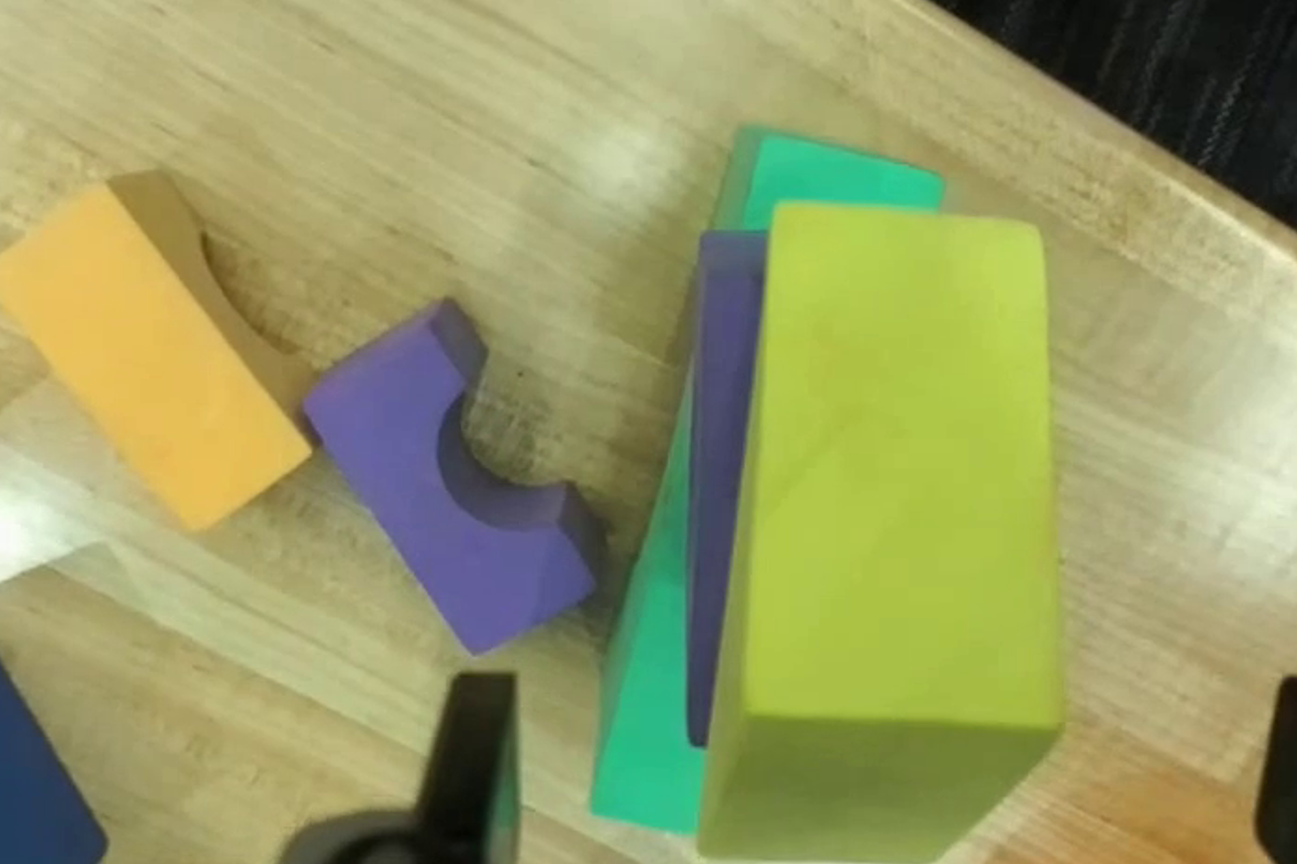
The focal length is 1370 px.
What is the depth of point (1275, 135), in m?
1.272
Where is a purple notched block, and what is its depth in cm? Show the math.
Pixel: (435, 482)
Endpoints: (370, 344), (545, 622)
Size in the image = √((545 − 370)² + (622 − 344)²) = 328 px
Real size ≈ 7.7 cm
Depth = focal length × real size ÷ size in the image = 1370 × 7.7 ÷ 328 = 32.2 cm
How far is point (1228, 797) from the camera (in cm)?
38.8
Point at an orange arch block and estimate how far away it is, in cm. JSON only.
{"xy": [148, 348], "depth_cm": 31.3}
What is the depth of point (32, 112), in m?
0.333
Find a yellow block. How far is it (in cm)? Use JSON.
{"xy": [900, 482], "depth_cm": 16.7}
